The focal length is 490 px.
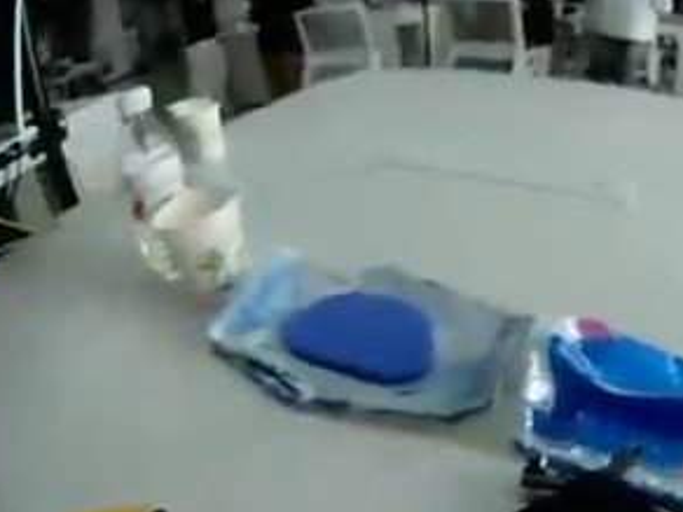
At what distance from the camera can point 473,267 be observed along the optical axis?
39.6 centimetres

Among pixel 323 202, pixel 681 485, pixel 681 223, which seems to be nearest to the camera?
pixel 681 485

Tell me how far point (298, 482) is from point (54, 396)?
0.770 ft

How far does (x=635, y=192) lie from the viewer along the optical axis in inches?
18.63

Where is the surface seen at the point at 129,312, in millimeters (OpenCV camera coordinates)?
(-198, 47, 429)

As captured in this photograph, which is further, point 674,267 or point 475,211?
point 475,211

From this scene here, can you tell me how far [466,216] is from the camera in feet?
1.56

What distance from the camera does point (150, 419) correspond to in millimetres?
309

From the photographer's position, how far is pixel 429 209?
0.50 meters

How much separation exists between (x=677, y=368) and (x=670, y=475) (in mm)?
83

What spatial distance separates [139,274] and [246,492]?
0.30 meters

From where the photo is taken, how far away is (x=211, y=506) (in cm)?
24.4

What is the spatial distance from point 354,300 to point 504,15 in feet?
8.08

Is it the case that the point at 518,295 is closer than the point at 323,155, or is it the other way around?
the point at 518,295

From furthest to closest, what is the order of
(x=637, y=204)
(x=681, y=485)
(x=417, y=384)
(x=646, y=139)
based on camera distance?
1. (x=646, y=139)
2. (x=637, y=204)
3. (x=417, y=384)
4. (x=681, y=485)

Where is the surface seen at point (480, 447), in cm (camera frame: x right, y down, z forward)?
(7.3, 10.4, 24.7)

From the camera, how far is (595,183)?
0.50m

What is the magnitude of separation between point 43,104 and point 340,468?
796 mm

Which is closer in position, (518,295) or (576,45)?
(518,295)

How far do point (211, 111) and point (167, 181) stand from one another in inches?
14.33

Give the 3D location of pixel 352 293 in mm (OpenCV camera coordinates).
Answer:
(8, 28, 369)

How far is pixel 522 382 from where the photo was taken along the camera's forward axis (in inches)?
11.05

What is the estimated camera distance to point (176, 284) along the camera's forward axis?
0.45 meters
